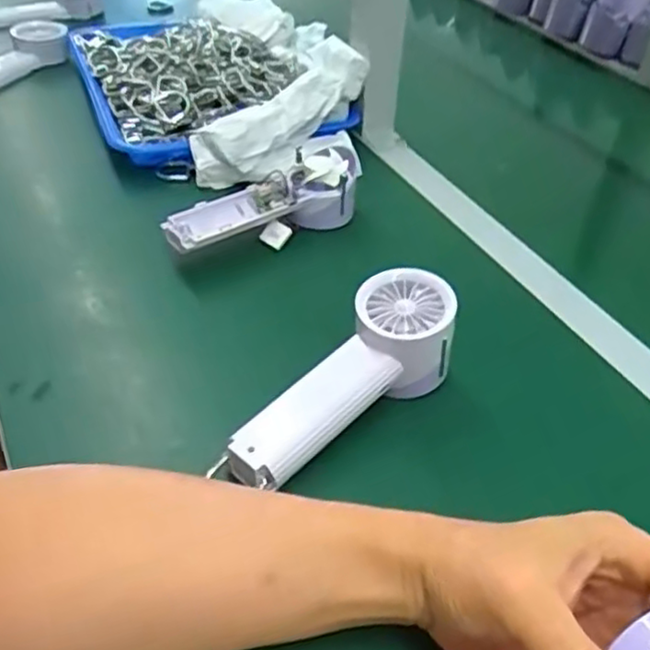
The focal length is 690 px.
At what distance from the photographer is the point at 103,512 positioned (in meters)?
0.299

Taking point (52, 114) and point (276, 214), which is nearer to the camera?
point (276, 214)

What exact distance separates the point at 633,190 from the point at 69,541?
0.962 m

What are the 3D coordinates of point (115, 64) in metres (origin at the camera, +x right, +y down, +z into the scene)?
(-0.225, -0.277, 0.777)

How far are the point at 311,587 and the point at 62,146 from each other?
1.820ft

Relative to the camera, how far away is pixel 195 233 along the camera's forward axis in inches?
21.85

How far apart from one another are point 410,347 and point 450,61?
0.990 m

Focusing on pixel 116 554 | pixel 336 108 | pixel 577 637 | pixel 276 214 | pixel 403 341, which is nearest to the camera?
pixel 577 637

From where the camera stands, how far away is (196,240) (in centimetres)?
55.3

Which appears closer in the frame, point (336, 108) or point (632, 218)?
point (336, 108)

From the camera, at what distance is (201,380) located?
48.4 centimetres

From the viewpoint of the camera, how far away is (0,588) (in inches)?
11.14

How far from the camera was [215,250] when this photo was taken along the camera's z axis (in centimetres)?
58.7

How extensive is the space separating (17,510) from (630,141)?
0.969 meters

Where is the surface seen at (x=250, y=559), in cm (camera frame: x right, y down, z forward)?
(-3.2, 10.2, 29.4)

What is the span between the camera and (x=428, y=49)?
1304mm

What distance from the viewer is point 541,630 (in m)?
0.239

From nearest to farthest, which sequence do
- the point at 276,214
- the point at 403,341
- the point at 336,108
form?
the point at 403,341 → the point at 276,214 → the point at 336,108

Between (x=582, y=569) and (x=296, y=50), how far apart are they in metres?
0.698

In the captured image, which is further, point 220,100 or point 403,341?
point 220,100

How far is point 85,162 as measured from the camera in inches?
26.65

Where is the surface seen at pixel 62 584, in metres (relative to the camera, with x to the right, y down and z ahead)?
(-0.111, 0.110, 0.288)

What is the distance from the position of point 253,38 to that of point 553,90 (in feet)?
1.820
